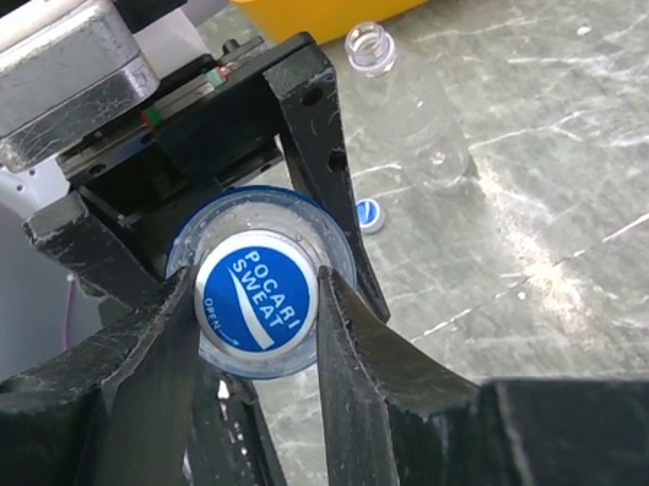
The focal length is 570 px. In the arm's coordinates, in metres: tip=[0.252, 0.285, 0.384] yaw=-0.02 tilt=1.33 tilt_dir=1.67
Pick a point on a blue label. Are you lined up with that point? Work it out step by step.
Blue label: at (255, 297)
Spot straight below the gripper: (478, 408)
Error right in the image ≈ 0.008 m (measured in the arm's xy plane; from this camera angle, the point appears left of the landing spot)
Error up in the image ≈ -0.009 m (measured in the arm's xy plane; from this camera angle, the point appears above the landing spot)
Image right, in the arm's axes = (cos(yaw), sin(yaw)) = (cos(-0.02), sin(-0.02)) = (1.000, -0.020)
Image up, in the arm's axes = (-sin(yaw), cos(yaw)) = (0.020, 1.000)
Move = error right × image right + error up × image up = 0.008 × (1.000, -0.020) + (-0.009) × (0.020, 1.000) = (0.008, -0.009) m
New position = tip + move = (0.252, 0.285) + (0.008, -0.009) = (0.260, 0.276) m
Length of the move = √(0.008² + (-0.009)²) = 0.012 m
Lined up (within 0.02 m)? 0.012 < 0.02, so yes
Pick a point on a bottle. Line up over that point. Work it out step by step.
Bottle: at (413, 112)
Spot straight below the gripper: (478, 408)
Error right in the image ≈ 0.003 m
Error up in the image ≈ 0.192 m
Image right, in the arm's axes = (cos(yaw), sin(yaw)) = (cos(-0.02), sin(-0.02)) = (1.000, -0.020)
Image up, in the arm's axes = (-sin(yaw), cos(yaw)) = (0.020, 1.000)
Move = error right × image right + error up × image up = 0.003 × (1.000, -0.020) + 0.192 × (0.020, 1.000) = (0.007, 0.192) m
New position = tip + move = (0.252, 0.285) + (0.007, 0.192) = (0.259, 0.477) m
Length of the move = √(0.007² + 0.192²) = 0.192 m
Lined up before moving (within 0.02 m)? 0.192 ≥ 0.02, so no
